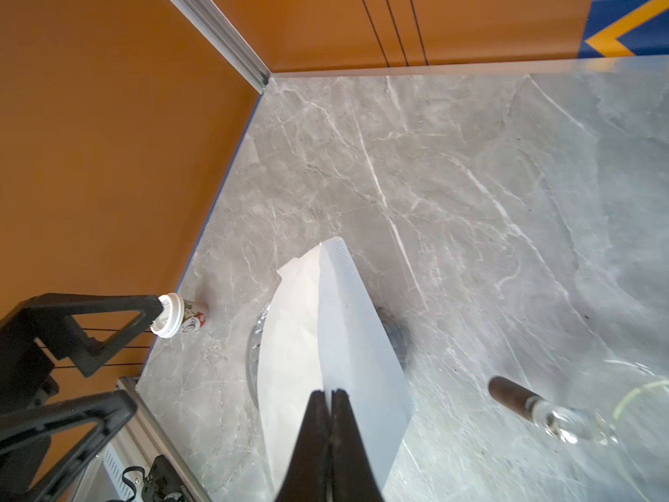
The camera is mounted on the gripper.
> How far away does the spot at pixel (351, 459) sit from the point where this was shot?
0.067 metres
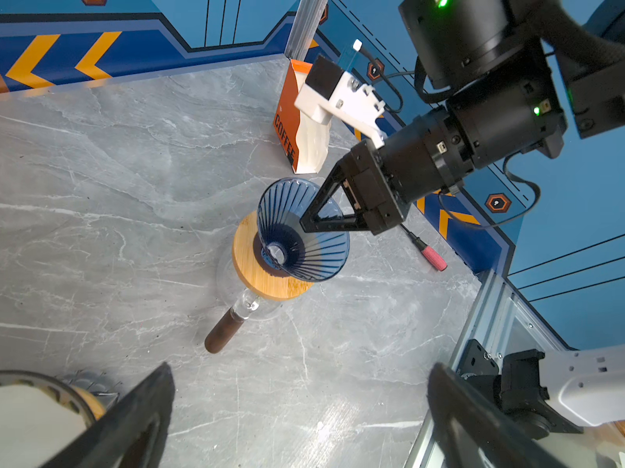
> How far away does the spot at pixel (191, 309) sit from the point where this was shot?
0.333 metres
